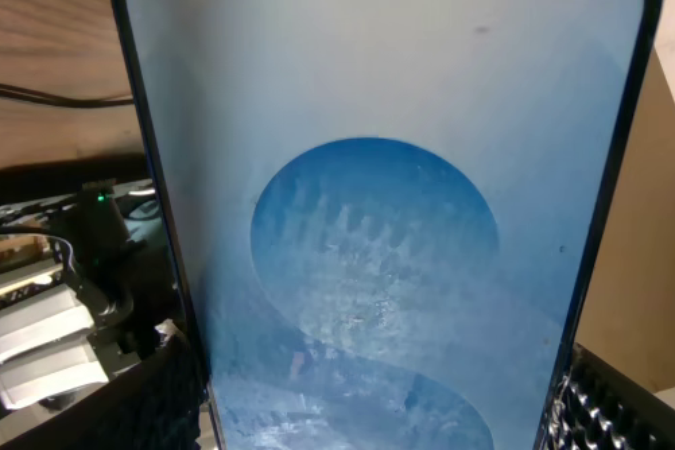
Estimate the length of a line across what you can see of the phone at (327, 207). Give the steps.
Physical size ≈ 7.6 cm
Endpoints: (163, 207), (606, 207)
Size in pixels = 606 - 163 = 443 px
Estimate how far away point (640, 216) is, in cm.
84.4
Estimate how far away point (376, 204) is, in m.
0.07
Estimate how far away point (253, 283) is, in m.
0.08
